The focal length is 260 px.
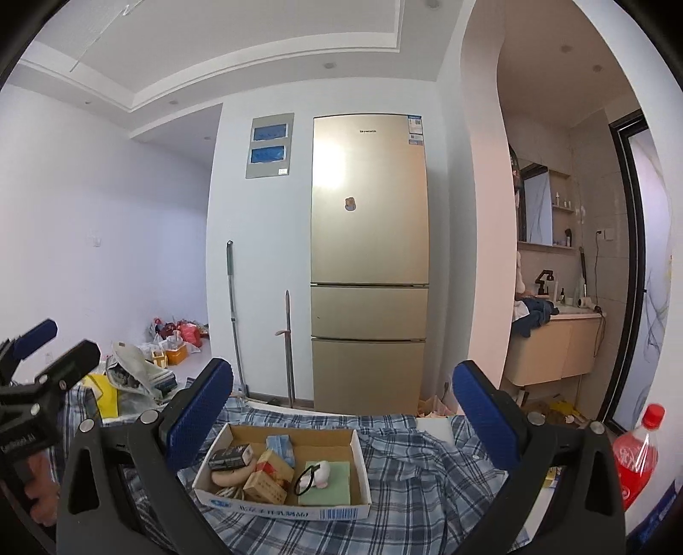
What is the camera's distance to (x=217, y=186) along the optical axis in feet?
5.597

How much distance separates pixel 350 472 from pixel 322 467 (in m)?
0.095

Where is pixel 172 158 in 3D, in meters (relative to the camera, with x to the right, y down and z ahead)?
(-2.146, -1.625, 2.566)

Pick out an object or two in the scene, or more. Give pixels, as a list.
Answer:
- red bottle (638, 453)
- tray (286, 508)

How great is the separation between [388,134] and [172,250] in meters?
2.956

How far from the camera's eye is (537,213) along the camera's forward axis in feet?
4.929

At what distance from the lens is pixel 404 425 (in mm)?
487

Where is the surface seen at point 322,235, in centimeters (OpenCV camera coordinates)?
(-8.0, -21.6, 113.9)

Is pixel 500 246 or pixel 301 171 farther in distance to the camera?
pixel 301 171

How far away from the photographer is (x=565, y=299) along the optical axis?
56.09 inches

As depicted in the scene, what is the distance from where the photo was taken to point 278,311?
5.697 ft

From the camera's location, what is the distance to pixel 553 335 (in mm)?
1071

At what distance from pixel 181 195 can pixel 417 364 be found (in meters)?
3.382

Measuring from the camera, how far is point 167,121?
175.5 cm

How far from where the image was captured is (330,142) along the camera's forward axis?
3.582 ft

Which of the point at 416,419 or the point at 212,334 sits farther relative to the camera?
the point at 212,334

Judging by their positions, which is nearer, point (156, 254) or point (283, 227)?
point (283, 227)

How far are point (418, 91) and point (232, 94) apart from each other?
1.482 metres
